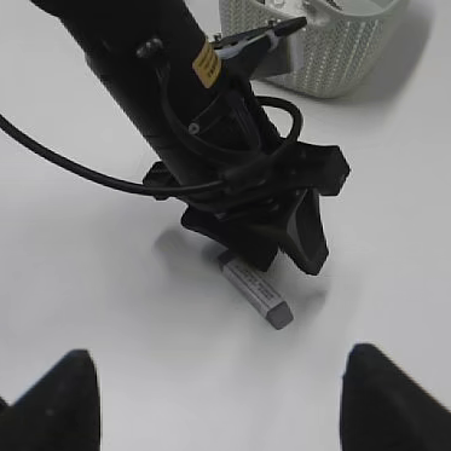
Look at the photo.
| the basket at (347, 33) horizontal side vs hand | right |
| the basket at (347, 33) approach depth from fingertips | 37.8 cm |
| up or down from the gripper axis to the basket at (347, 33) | up |
